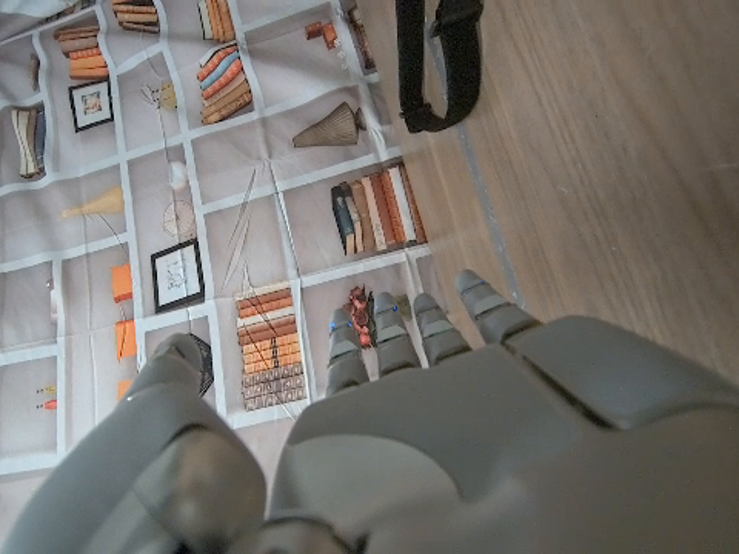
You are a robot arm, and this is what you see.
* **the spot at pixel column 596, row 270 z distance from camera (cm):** 19.6
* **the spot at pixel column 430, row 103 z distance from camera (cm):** 38.6
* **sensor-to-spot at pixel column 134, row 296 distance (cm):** 58.4
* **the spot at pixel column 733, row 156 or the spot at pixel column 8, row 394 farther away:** spot at pixel column 8, row 394
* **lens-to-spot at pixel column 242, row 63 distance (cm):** 66.5
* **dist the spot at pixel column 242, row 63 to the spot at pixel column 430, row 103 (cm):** 47.4
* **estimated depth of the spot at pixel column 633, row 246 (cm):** 16.8
